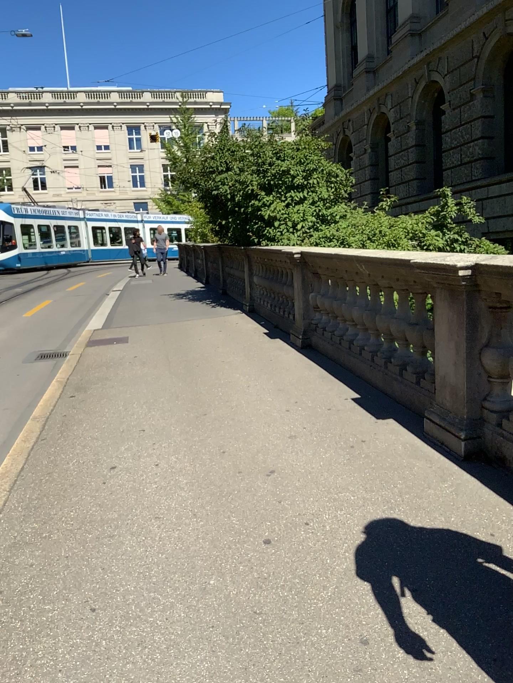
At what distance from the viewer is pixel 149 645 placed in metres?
1.87

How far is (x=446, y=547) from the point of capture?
230 centimetres

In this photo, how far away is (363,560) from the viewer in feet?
7.34

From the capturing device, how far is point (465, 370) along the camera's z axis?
3049 mm

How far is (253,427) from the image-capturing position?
152 inches

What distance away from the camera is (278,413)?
4098mm

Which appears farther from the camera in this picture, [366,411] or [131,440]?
[366,411]

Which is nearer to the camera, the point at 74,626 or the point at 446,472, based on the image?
the point at 74,626

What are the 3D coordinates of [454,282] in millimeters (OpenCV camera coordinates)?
(1056, -305, 3062)

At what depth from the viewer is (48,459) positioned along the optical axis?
138 inches

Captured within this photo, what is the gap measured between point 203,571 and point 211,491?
700 mm

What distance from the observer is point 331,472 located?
3051 millimetres

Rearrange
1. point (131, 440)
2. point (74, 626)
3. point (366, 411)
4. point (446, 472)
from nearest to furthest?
point (74, 626)
point (446, 472)
point (131, 440)
point (366, 411)

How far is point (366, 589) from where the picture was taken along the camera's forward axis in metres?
2.06

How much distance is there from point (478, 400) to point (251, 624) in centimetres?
173

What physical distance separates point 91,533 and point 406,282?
8.16 ft

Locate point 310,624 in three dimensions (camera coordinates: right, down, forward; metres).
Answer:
(0.18, 0.96, 1.91)

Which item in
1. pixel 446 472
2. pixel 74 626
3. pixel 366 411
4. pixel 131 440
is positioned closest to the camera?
pixel 74 626

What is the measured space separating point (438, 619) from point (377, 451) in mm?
1438

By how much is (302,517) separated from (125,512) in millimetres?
864

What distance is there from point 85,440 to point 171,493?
3.54 ft

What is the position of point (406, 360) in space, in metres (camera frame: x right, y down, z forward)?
(1.05, 0.15, 4.03)
